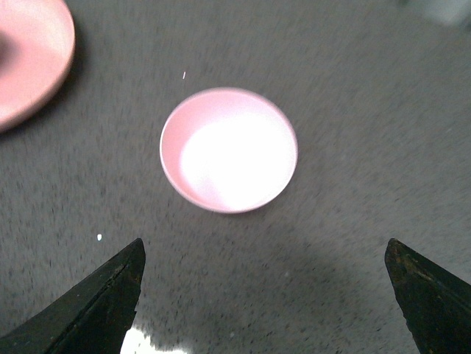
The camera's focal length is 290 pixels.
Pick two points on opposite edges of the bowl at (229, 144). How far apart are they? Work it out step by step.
Physical size ≈ 12.2 cm
Edges: (160, 150), (296, 150)
Size in pixels = 296 − 160 = 136 px
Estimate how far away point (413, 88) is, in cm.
36.5
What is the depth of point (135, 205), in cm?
27.3
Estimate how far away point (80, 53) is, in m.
0.331
